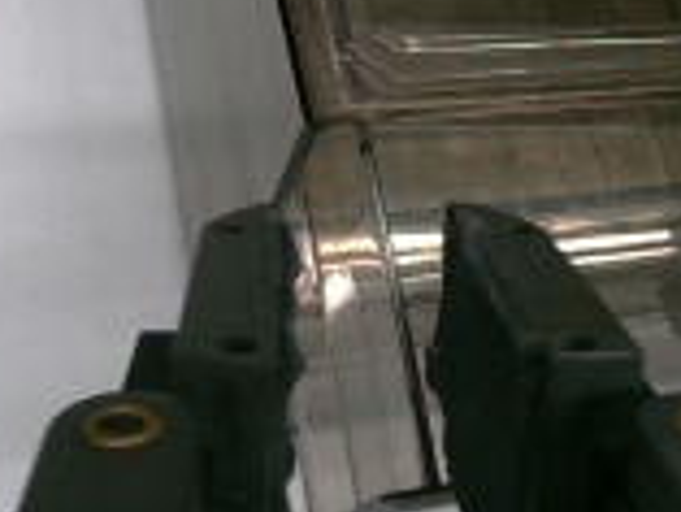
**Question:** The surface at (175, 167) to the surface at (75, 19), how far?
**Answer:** 4.8 centimeters

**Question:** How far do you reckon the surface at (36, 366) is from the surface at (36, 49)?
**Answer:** 7.7 centimeters

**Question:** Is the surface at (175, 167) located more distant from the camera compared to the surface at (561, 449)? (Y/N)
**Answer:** Y

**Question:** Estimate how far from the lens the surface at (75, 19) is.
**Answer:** 22.4 centimeters

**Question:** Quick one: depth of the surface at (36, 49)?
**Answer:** 21.8 centimeters

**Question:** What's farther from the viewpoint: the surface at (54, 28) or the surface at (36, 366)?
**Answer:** The surface at (54, 28)

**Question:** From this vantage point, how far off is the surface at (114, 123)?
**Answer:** 21.5 centimeters

